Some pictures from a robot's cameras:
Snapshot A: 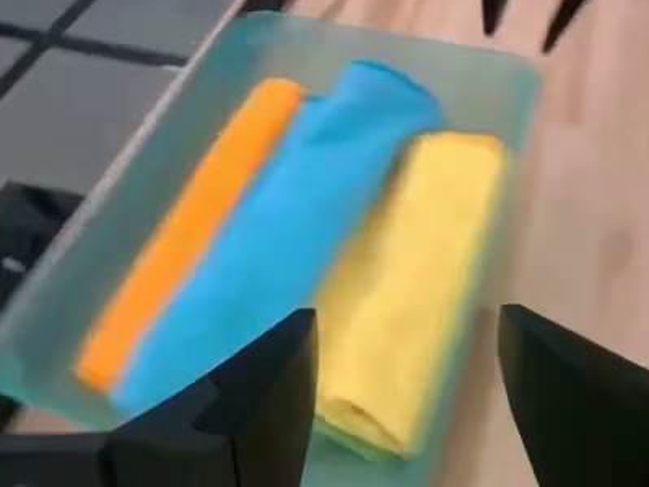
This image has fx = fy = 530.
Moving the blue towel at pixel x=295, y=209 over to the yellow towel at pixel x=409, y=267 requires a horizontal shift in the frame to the right.
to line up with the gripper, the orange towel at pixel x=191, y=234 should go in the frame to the right.
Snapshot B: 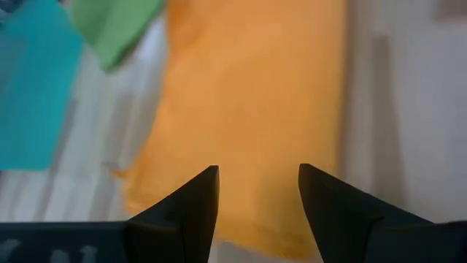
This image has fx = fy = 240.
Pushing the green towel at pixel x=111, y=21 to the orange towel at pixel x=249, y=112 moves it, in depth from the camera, closer
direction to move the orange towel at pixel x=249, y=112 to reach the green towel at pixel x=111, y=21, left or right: left
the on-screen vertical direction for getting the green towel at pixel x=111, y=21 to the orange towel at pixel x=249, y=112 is down
